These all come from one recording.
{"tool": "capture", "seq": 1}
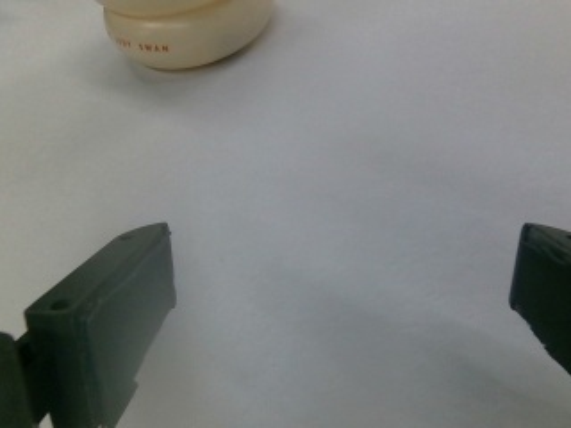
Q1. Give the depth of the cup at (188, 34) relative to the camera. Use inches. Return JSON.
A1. {"answer_in": 8.1}

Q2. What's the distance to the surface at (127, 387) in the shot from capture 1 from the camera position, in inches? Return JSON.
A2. {"answer_in": 2.9}

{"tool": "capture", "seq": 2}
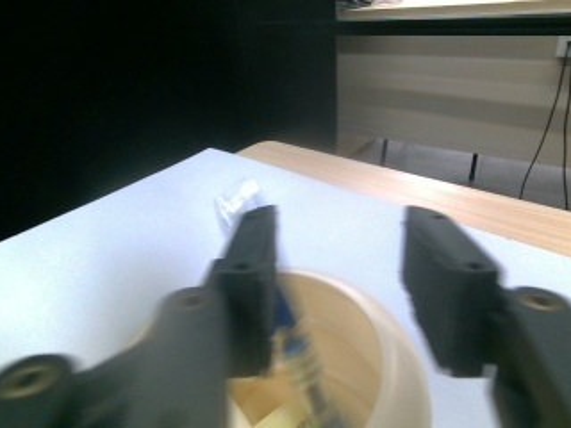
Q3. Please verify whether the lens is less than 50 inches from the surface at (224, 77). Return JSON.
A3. {"answer": true}

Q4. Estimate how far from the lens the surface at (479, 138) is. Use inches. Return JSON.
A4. {"answer_in": 51.9}

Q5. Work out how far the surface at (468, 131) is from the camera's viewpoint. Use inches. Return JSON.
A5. {"answer_in": 52.5}

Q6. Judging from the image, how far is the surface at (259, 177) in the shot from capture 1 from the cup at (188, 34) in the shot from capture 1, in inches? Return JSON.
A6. {"answer_in": 3.7}

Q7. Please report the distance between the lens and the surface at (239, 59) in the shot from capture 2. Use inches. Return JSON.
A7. {"answer_in": 38.9}

